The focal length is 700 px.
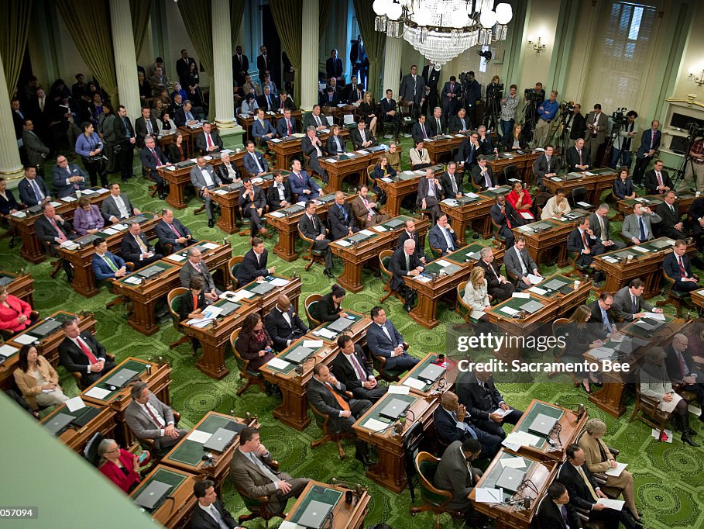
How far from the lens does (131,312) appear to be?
8905 millimetres

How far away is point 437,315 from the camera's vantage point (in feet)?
30.6

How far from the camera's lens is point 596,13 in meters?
15.4

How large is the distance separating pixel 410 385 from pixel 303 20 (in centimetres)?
1093

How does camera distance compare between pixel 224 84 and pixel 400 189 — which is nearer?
pixel 400 189

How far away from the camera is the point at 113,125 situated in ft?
42.7

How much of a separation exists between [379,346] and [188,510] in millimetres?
2940

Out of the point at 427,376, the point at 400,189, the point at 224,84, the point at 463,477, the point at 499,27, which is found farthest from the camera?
the point at 224,84

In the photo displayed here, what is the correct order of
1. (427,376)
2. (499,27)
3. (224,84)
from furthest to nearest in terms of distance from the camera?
(224,84)
(499,27)
(427,376)

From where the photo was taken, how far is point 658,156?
14.6 m

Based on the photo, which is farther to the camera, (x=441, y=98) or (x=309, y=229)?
(x=441, y=98)

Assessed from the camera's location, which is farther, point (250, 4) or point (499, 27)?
point (250, 4)

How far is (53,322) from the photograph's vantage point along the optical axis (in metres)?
7.55

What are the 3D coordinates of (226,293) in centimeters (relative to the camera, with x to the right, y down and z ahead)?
(-149, 34, 832)

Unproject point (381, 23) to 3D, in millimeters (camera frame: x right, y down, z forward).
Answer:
(384, -3131, 9095)

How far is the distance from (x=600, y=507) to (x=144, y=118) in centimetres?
1091

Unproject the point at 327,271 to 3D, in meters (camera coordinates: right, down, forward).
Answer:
(-0.36, 0.11, 10.18)

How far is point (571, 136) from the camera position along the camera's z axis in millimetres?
15403

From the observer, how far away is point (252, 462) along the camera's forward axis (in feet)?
18.6

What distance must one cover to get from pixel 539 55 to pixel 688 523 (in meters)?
13.0

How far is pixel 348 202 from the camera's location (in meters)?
11.0

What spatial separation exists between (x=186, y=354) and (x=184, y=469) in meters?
2.74

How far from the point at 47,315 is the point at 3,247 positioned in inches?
92.9
